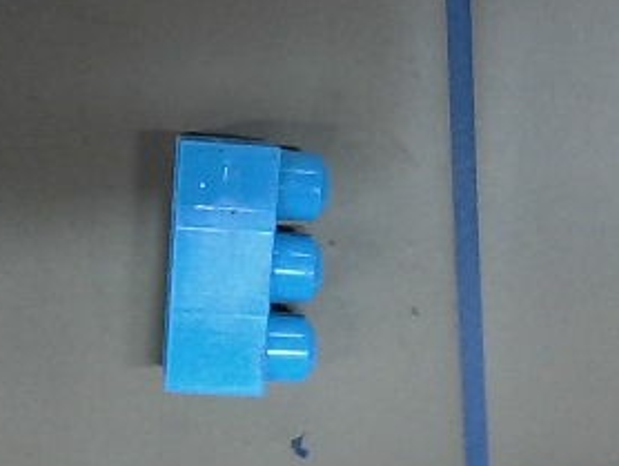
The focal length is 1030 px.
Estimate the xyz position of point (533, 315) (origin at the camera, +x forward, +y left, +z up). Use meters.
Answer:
(0.441, -0.092, -0.034)

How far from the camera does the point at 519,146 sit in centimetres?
42.8

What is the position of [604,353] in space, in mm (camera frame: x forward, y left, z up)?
(448, -123, -50)

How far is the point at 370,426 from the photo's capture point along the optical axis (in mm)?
438

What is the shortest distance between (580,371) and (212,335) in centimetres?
16.1

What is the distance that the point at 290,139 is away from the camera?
413 millimetres

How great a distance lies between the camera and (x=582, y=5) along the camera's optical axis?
0.423m

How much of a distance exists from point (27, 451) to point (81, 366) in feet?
0.135

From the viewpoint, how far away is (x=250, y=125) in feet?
1.345

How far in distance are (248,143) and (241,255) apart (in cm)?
4.2

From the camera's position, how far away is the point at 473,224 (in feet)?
1.412

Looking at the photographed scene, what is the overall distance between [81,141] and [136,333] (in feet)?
0.265

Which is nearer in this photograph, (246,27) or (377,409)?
(246,27)

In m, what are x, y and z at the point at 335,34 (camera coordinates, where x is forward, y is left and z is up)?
(0.409, -0.010, 0.079)

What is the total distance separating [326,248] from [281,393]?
63 mm

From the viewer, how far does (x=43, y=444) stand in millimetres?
418

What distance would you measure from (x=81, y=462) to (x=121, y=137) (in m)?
0.134

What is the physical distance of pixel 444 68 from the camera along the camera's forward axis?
41.8 centimetres

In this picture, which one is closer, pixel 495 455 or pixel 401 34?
pixel 401 34

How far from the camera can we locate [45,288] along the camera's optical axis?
408 millimetres
